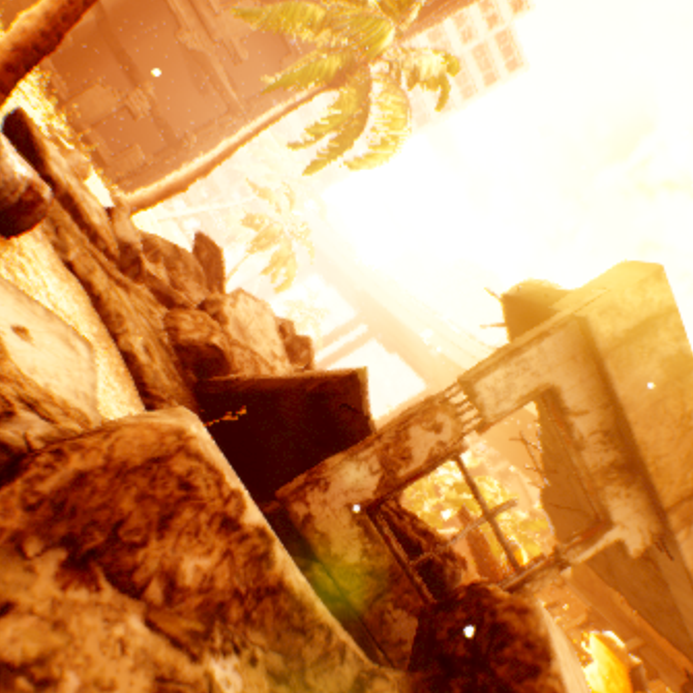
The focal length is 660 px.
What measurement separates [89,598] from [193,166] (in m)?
16.5

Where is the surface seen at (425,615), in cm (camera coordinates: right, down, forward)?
(50, 172, 404)

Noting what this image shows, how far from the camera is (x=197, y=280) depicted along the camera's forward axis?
14.0 metres

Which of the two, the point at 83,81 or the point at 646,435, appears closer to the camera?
the point at 646,435

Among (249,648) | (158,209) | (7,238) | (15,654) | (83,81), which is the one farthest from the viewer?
(158,209)

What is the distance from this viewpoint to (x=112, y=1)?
24309 millimetres

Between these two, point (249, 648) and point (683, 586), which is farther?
point (683, 586)

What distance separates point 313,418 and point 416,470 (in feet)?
6.74

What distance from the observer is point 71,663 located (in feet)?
7.71

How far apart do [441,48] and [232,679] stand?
76.2 metres

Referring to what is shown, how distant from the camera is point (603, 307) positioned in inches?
178

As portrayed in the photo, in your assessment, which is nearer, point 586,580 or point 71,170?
point 71,170

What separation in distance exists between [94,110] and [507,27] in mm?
62518

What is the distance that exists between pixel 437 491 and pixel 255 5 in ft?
190

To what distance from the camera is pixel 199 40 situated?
24.8m

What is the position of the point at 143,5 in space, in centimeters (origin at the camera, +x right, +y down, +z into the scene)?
(-766, -1275, 2680)

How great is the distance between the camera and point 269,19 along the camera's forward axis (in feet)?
60.4

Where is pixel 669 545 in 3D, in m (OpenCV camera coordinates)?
(2.65, 1.65, 5.23)

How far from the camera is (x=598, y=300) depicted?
4587 millimetres

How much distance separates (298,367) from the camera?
11568mm

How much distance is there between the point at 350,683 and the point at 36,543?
1.79 metres

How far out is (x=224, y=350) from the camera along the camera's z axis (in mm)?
8605

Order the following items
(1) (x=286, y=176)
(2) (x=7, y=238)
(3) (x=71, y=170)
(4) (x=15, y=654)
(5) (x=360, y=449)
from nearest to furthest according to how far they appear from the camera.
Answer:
1. (4) (x=15, y=654)
2. (5) (x=360, y=449)
3. (2) (x=7, y=238)
4. (3) (x=71, y=170)
5. (1) (x=286, y=176)
